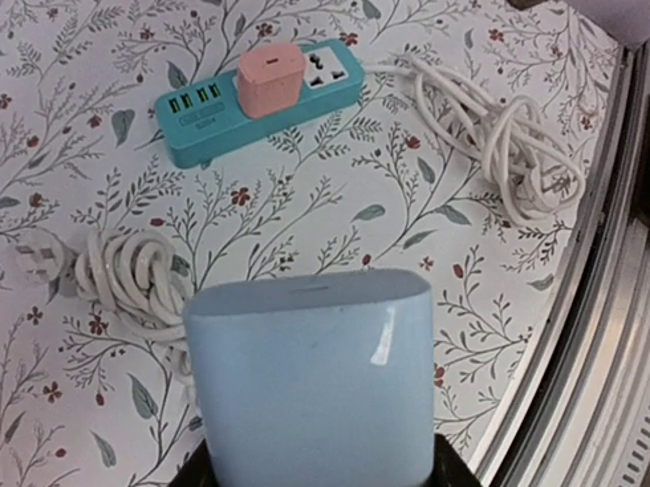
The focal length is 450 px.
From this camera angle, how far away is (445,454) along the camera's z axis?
0.084 m

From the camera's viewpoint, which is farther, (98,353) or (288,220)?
(288,220)

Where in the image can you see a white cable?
[514,146]

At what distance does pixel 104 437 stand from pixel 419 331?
0.892ft

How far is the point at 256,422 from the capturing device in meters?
0.067

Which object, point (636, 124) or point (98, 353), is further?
point (636, 124)

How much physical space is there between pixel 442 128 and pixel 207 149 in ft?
0.614

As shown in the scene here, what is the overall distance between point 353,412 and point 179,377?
23.9 cm

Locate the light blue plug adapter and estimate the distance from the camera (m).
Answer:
(308, 398), 0.067 m

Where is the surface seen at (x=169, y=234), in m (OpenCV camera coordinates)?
(-0.109, -0.006, 0.303)

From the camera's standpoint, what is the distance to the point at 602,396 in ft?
1.020

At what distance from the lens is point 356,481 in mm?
69

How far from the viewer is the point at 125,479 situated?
9.84 inches

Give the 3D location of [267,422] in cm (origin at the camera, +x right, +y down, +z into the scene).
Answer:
(-0.9, 2.8, 6.7)

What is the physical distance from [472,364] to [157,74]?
335 mm

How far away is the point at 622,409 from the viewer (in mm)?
309

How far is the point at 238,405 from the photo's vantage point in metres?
0.067

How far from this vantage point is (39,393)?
256 mm

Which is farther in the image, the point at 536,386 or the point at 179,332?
the point at 536,386
